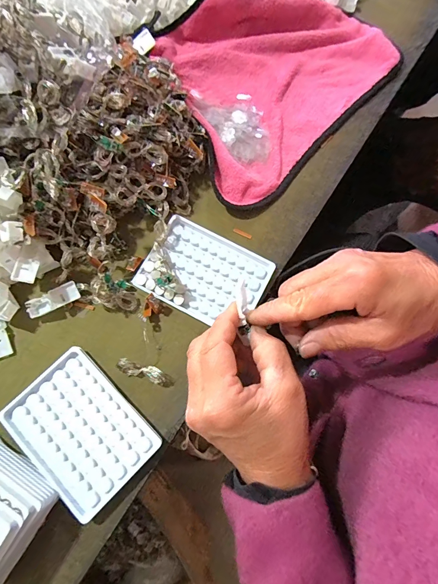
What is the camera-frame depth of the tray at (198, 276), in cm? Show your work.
Edges: (151, 249), (257, 303)
Actual size parallel to the image plane ≈ 12.9 cm
Size in the image = √((257 − 151)² + (303 − 249)²) = 119 px
Focal length ≈ 330 px
Depth = focal length × actual size / size in the image = 330 × 12.9 / 119 = 35.8 cm
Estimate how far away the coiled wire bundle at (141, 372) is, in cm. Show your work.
Edges: (116, 363), (173, 381)
Actual size parallel to the image plane ≈ 5.9 cm
Size in the image = √((173 − 116)² + (381 − 363)²) = 60 px
Depth = focal length × actual size / size in the image = 330 × 5.9 / 60 = 32.5 cm
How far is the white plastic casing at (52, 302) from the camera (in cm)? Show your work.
Edges: (26, 312), (77, 288)
Actual size parallel to the image plane ≈ 5.8 cm
Size in the image = √((77 − 26)² + (312 − 288)²) = 56 px
Depth = focal length × actual size / size in the image = 330 × 5.8 / 56 = 34.2 cm
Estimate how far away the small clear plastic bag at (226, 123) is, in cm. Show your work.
Edges: (192, 90), (250, 165)
Actual size parallel to the image plane ≈ 11.6 cm
Size in the image = √((250 − 192)² + (165 − 90)²) = 95 px
Depth = focal length × actual size / size in the image = 330 × 11.6 / 95 = 40.3 cm
